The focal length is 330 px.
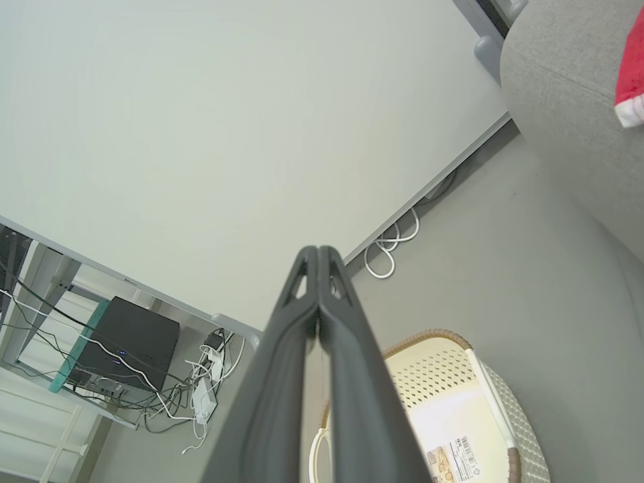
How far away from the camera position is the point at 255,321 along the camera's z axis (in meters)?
1.024

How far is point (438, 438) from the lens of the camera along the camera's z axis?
20.52 inches

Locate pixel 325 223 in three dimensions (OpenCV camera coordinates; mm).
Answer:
(8, -46, 821)

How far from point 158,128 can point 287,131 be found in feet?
0.853

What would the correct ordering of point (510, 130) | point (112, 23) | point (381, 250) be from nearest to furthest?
point (112, 23), point (510, 130), point (381, 250)

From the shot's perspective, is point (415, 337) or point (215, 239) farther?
point (215, 239)

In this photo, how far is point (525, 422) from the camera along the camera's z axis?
40.1cm

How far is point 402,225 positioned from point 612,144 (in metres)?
0.655

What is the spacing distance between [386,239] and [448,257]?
22.7cm

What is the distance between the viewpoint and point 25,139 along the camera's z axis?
64.6cm

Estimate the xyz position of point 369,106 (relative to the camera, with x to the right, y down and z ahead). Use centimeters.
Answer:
(9.7, -27.4, 66.0)

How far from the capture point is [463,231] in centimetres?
72.1

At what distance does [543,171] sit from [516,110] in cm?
31.0

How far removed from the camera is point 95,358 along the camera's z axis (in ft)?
5.329

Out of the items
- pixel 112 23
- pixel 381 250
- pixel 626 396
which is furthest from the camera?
pixel 381 250

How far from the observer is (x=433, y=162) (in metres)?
0.744

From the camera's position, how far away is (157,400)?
1.749 meters

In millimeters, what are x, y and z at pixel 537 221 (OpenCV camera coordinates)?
(396, -36, 595)

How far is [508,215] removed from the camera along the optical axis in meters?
0.650

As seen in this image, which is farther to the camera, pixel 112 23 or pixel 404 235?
pixel 404 235

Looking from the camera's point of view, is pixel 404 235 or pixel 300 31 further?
pixel 404 235

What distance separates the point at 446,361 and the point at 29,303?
4.352 ft

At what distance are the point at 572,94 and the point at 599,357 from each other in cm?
35.7
